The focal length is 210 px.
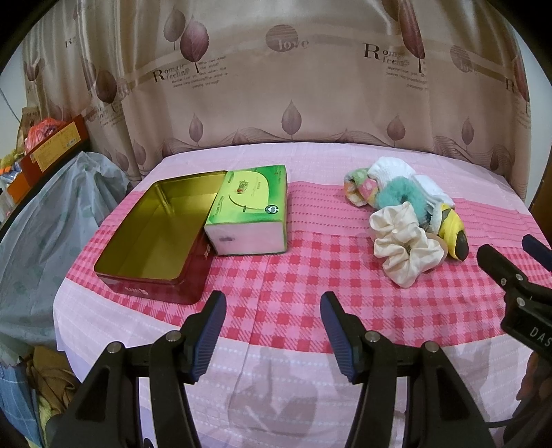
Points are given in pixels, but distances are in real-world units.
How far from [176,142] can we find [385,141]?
2.075ft

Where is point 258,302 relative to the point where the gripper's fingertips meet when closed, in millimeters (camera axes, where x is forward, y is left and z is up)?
(99, 15, -38)

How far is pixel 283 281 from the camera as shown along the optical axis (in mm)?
245

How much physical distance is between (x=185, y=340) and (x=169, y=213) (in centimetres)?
36.1

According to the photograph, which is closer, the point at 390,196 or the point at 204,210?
the point at 390,196

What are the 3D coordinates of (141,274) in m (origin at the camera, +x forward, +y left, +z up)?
(0.281, 0.203, -0.059)

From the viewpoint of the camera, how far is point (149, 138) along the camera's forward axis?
552 mm

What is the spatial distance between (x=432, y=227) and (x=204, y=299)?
0.31 m

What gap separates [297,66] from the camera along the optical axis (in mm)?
383

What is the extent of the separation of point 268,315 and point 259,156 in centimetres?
39.9

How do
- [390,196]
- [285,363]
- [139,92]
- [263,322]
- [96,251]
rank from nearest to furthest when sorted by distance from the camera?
[285,363], [263,322], [390,196], [96,251], [139,92]

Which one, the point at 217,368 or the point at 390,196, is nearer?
the point at 217,368

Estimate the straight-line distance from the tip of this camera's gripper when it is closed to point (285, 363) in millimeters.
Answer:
99

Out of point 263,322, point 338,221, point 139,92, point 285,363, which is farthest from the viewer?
point 139,92

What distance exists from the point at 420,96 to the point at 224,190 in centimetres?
50.2

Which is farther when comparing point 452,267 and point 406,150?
point 406,150

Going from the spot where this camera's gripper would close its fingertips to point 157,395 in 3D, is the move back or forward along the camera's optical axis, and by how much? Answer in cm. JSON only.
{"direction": "back", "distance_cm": 8.7}

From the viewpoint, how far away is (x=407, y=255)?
20.5 centimetres

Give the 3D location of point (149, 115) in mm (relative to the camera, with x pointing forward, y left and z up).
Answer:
(510, 391, 389)

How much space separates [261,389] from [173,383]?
0.487ft

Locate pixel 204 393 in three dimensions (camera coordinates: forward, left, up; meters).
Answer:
(0.159, 0.067, -0.153)

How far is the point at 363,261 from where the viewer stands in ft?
0.82

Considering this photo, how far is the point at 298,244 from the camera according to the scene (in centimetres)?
28.0

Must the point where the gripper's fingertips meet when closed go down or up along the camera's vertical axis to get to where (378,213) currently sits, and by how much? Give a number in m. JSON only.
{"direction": "up", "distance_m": 0.065}

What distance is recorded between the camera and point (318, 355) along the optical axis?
7.08 inches

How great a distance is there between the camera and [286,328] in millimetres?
204

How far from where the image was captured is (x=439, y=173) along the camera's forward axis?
376 millimetres
